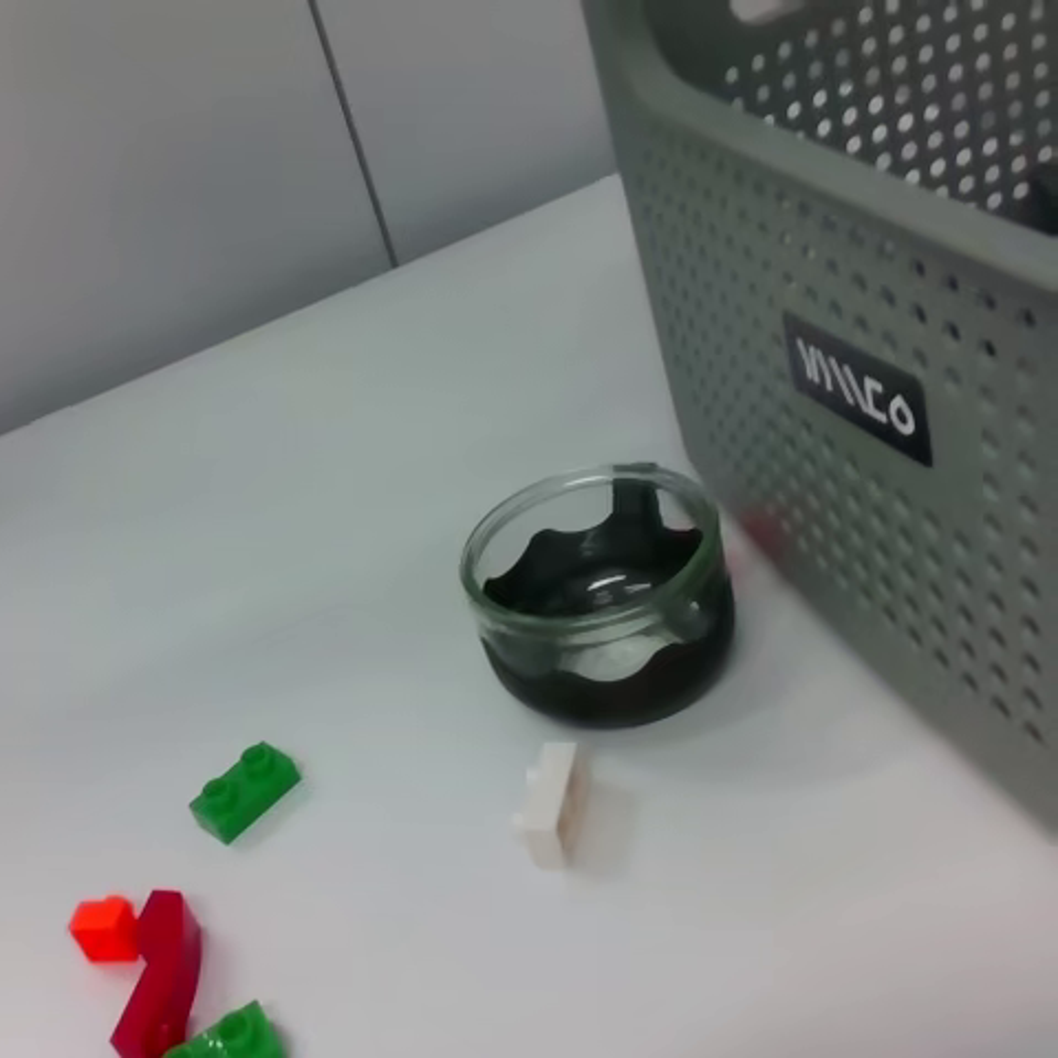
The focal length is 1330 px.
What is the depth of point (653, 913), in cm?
33.1
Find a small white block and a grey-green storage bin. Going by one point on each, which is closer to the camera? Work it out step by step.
Small white block: at (545, 825), depth ≈ 34.5 cm
Grey-green storage bin: at (834, 159), depth ≈ 27.2 cm
Comparison: 27.2 < 34.5
Closer to the camera: grey-green storage bin
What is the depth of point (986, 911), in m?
0.303
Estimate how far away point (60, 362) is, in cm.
69.6
